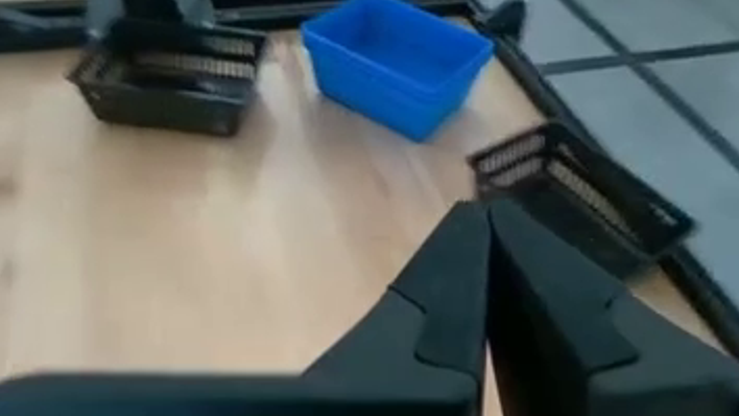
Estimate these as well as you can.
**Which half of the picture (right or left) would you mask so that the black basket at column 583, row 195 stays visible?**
Left

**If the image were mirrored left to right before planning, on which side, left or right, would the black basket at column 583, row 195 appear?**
Left

